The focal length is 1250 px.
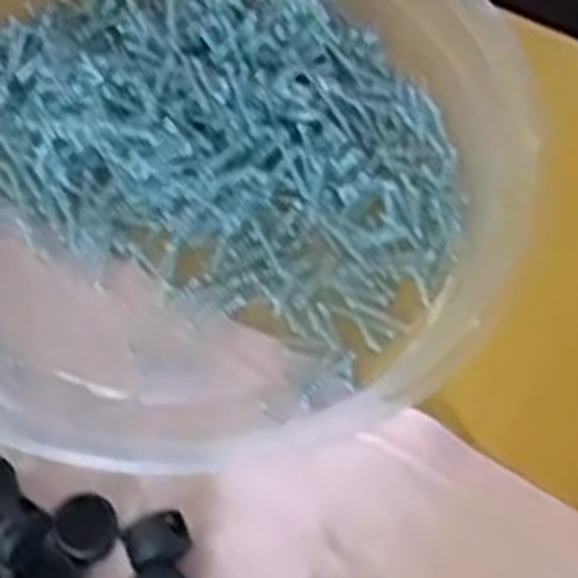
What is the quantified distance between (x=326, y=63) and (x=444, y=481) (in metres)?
0.134

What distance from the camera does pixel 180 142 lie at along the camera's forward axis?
0.362 m

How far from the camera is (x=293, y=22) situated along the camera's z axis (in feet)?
1.266

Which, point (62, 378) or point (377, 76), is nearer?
point (62, 378)

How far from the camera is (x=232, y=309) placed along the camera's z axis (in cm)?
35.5

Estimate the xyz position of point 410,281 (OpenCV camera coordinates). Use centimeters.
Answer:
(3.5, -0.2, 36.4)

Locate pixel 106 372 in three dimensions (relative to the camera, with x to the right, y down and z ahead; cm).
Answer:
(-5.0, 2.3, 34.3)

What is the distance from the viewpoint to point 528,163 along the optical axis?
1.156 ft

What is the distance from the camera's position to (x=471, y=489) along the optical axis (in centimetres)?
33.5

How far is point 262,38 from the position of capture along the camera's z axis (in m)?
0.381

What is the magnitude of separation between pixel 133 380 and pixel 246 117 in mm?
87

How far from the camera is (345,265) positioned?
364 millimetres

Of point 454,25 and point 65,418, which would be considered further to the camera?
point 454,25

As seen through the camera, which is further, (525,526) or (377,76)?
(377,76)

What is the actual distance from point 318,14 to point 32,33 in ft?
0.292

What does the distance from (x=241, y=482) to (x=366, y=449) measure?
0.115 ft

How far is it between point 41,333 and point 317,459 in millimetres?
85

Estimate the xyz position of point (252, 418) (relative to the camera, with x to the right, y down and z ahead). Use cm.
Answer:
(-1.0, 3.5, 34.0)

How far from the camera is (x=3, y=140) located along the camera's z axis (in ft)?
1.206

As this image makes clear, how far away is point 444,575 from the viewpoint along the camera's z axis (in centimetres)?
32.4

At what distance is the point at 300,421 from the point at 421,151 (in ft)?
0.314
